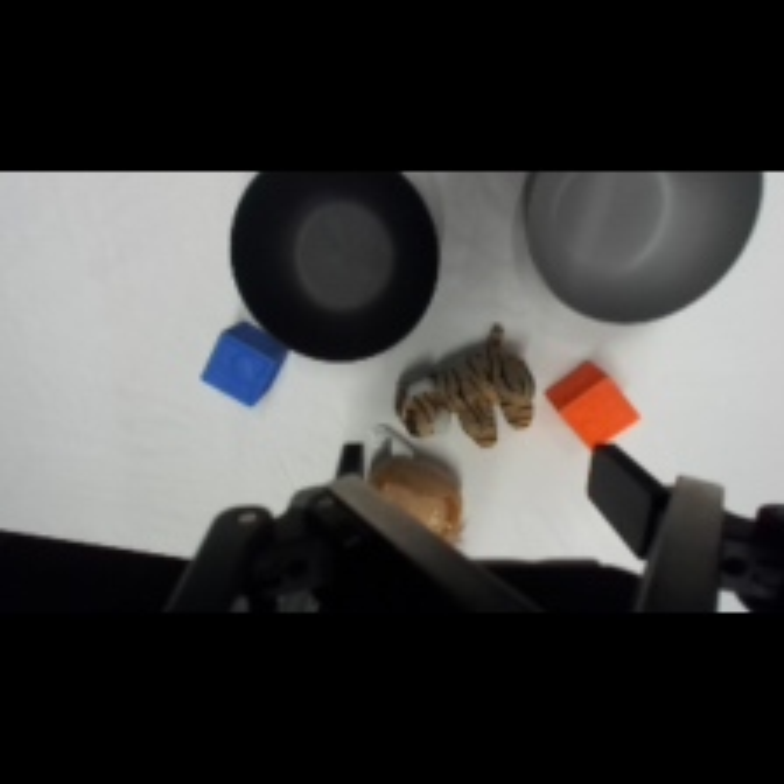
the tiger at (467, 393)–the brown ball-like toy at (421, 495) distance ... 4 inches
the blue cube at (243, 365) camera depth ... 16 inches
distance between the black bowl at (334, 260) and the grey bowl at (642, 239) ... 11 inches
